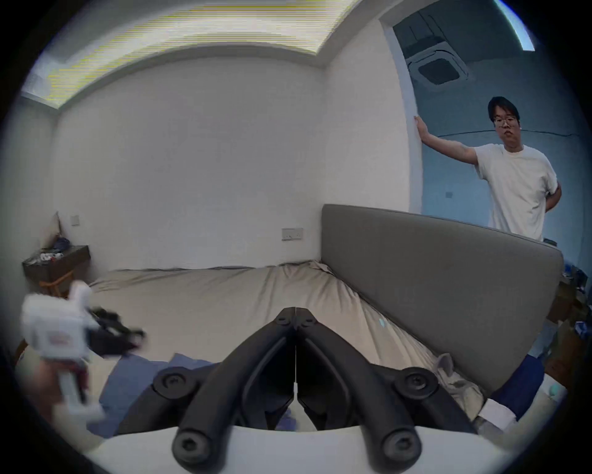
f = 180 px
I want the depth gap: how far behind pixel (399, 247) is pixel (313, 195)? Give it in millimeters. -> 747 mm
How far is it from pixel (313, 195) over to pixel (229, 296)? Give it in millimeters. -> 992 mm
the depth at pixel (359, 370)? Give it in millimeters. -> 51 mm
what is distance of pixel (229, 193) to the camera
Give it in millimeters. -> 1214 mm
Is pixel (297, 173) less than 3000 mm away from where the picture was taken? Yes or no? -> yes
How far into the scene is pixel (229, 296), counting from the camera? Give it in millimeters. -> 929 mm
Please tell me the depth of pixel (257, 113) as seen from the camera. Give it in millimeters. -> 1132 mm
